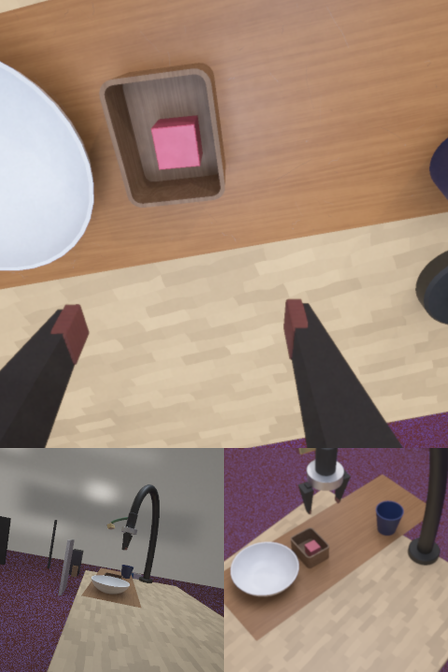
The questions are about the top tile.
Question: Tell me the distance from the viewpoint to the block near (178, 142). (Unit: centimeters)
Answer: Around 25.2 centimeters

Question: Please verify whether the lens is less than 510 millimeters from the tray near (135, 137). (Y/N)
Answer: Y

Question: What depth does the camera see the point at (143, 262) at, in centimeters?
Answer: Around 34.9 centimeters

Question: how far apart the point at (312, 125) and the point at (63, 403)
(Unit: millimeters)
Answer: Around 466 millimeters

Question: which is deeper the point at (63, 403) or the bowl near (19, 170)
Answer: The point at (63, 403)

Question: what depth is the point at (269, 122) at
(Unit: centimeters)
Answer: Around 27.8 centimeters

